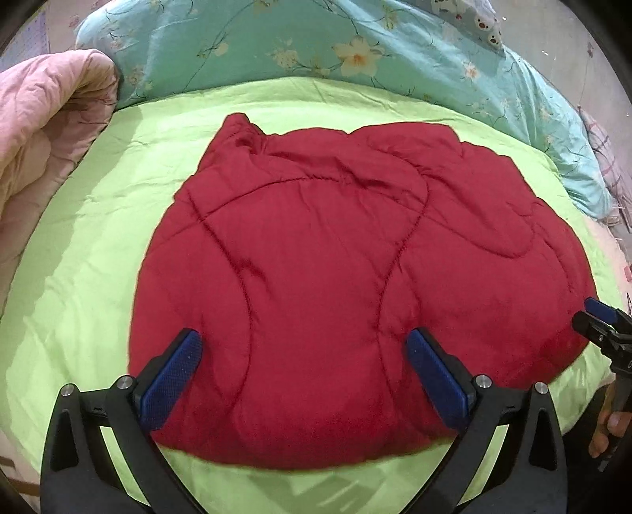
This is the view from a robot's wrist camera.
**Question:** I need to know which is nearer the camera, the spot at column 335, row 98 or the red quilted jacket at column 336, row 277.
**Answer:** red quilted jacket at column 336, row 277

**Question:** I need to know which is nearer the camera, the spot at column 106, row 245 or the spot at column 296, row 185.
**Answer:** spot at column 296, row 185

**Question:** I need to know which is nearer the camera, the spot at column 338, row 62 or the spot at column 243, row 279.
**Answer:** spot at column 243, row 279

**Question:** I need to know which is nearer the camera, the spot at column 153, row 403 or the spot at column 306, row 153.
**Answer:** spot at column 153, row 403

**Question:** How far would I have to move to get from the spot at column 296, row 185 to the red quilted jacket at column 336, row 277 in a straight line, in cm?
**Answer:** 7.1

**Question:** The spot at column 153, row 403 is how far from the spot at column 106, row 245, in cm?
**Answer:** 25.8

**Question:** how far is it the spot at column 306, row 153 to the spot at column 335, row 98
Measure in cm.
**Answer:** 36.2

